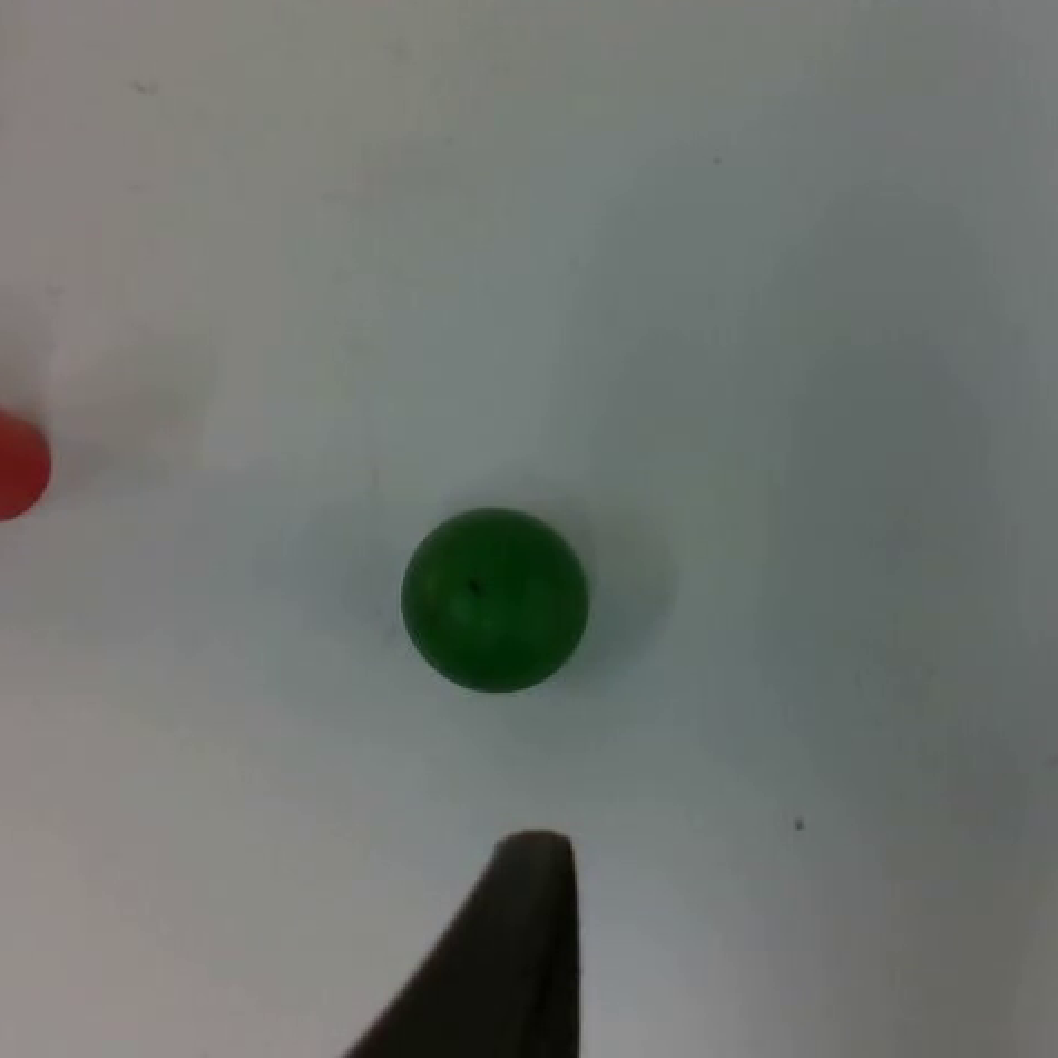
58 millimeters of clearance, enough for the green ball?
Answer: Yep
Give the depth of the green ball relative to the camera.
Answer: Around 312 millimeters.
